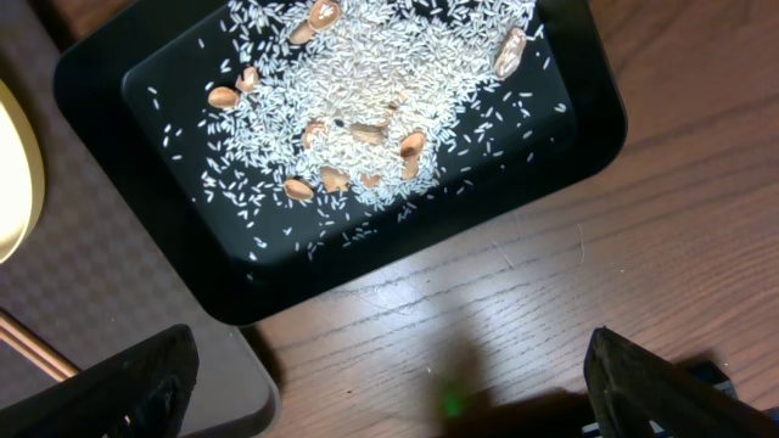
the black tray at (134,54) offset from gripper (L/R) ... Left 6.0 in.
vertical aim offset for the black tray, gripper frame ... Up 2.5 in.
remaining stroke from the jaw tips to the black tray ... 7.2 in.
